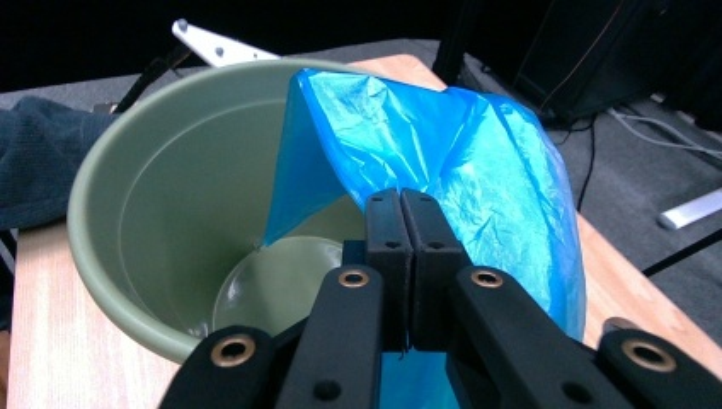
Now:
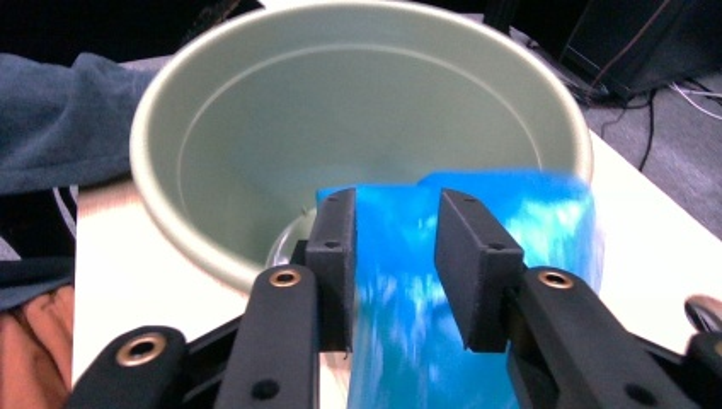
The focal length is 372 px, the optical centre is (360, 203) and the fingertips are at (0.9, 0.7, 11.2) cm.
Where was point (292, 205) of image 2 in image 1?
[240, 244]
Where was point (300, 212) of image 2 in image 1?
[251, 249]
